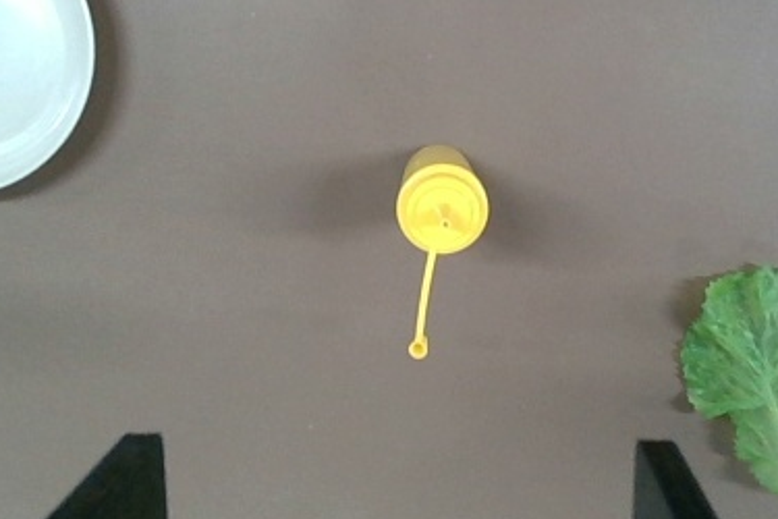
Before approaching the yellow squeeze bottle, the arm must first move 0.2 inches right and 0.4 inches up.
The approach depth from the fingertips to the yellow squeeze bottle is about 9.7 inches.
